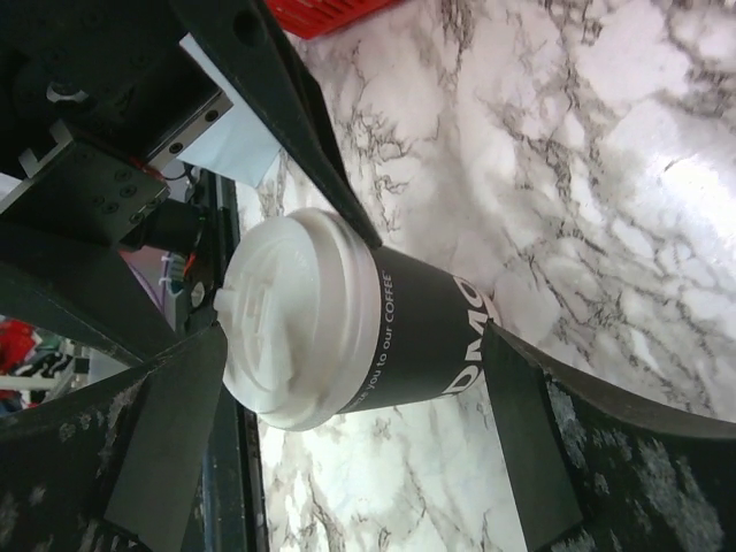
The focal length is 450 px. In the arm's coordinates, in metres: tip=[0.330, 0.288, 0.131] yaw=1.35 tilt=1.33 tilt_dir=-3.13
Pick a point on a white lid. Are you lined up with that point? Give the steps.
White lid: pixel (290, 304)
Going straight down, the gripper lands at: (362, 340)
Offset right in the picture ≈ -0.024 m
Offset up in the picture ≈ 0.015 m
Picture right, in the arm's axes = (cos(yaw), sin(yaw)) = (cos(1.35), sin(1.35)) = (0.219, 0.976)
Picture up, in the arm's axes = (-sin(yaw), cos(yaw)) = (-0.976, 0.219)
Move = offset right × picture right + offset up × picture up = -0.024 × (0.219, 0.976) + 0.015 × (-0.976, 0.219) = (-0.020, -0.020) m
Target = tip + move = (0.330, 0.288) + (-0.020, -0.020) = (0.310, 0.268) m
Length of the move = √((-0.020)² + (-0.020)²) = 0.028 m
Lined up (within 0.02 m)? 0.028 ≥ 0.02, so no
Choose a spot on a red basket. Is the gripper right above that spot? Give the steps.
Red basket: pixel (305, 17)
Going straight down, the gripper lands at: (362, 340)
Offset right in the picture ≈ -0.140 m
Offset up in the picture ≈ 0.333 m
Picture right, in the arm's axes = (cos(yaw), sin(yaw)) = (cos(1.35), sin(1.35)) = (0.219, 0.976)
Picture up, in the arm's axes = (-sin(yaw), cos(yaw)) = (-0.976, 0.219)
Move = offset right × picture right + offset up × picture up = -0.140 × (0.219, 0.976) + 0.333 × (-0.976, 0.219) = (-0.356, -0.064) m
Target = tip + move = (0.330, 0.288) + (-0.356, -0.064) = (-0.026, 0.224) m
Length of the move = √((-0.356)² + (-0.064)²) = 0.362 m
Lined up (within 0.02 m)? 0.362 ≥ 0.02, so no
